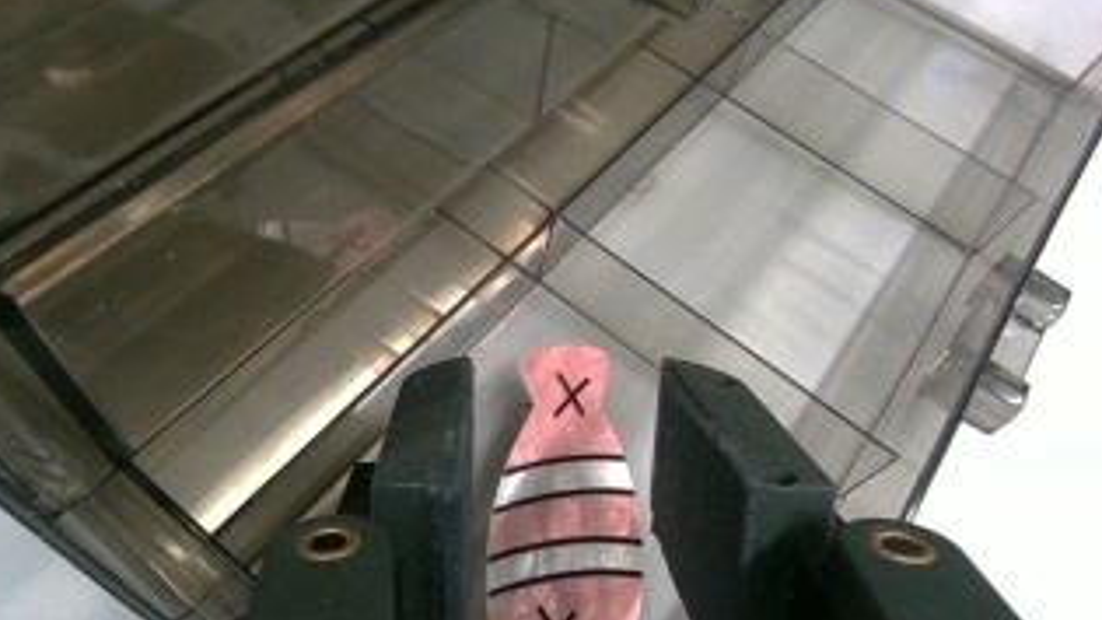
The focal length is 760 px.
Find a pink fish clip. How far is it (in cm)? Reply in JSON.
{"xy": [564, 576], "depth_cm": 9.4}
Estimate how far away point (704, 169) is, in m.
0.162
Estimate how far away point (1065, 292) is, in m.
0.129
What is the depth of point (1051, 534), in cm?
13.0
